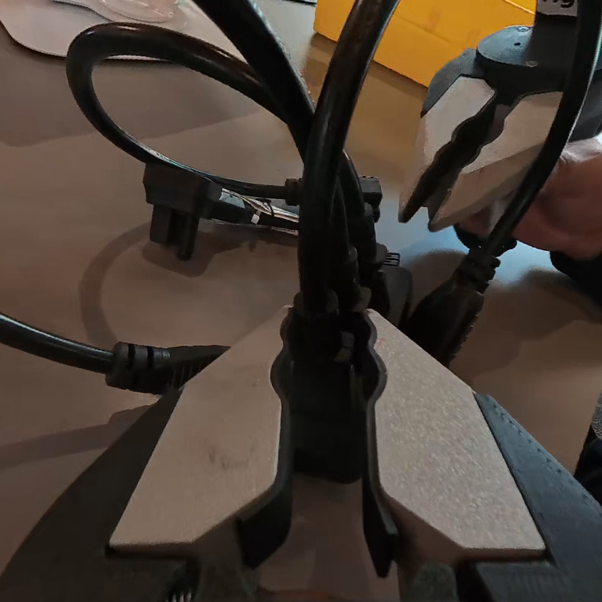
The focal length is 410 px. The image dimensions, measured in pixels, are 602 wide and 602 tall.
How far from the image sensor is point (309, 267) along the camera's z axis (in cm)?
11.9

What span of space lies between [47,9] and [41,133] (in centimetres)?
17.3

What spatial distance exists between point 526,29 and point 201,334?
0.250m

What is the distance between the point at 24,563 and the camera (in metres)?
0.060

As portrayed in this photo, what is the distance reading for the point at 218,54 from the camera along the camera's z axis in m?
0.108

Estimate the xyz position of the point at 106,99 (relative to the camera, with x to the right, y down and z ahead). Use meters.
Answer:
(-0.136, -0.138, 0.325)

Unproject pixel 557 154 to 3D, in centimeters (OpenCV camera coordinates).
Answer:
(10.3, -5.6, 16.4)

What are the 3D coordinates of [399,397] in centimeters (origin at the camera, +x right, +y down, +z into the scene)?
(2.3, 2.3, 9.0)

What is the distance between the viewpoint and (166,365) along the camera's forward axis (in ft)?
0.505

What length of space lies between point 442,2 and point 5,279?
48.9 centimetres

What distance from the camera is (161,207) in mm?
225

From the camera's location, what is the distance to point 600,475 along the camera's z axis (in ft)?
1.121

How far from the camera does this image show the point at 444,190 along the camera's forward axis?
0.697 feet

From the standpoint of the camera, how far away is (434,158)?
195 millimetres

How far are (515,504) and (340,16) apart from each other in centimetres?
57.3

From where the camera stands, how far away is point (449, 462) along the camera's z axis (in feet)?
0.237
